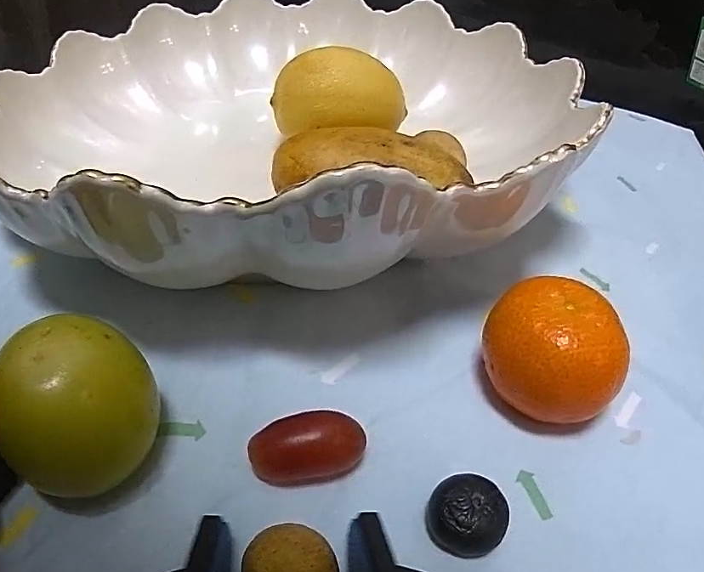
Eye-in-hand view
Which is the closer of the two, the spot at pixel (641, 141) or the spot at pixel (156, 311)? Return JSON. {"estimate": "spot at pixel (156, 311)"}
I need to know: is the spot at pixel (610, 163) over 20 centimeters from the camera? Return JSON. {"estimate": true}
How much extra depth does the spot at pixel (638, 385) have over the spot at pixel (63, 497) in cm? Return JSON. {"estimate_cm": 4.2}
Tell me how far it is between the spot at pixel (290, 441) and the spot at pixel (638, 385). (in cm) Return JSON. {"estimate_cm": 12.1}
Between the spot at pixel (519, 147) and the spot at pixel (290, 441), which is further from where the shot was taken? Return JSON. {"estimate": "spot at pixel (519, 147)"}
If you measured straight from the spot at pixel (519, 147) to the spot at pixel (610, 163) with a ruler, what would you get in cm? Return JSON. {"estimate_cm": 10.8}
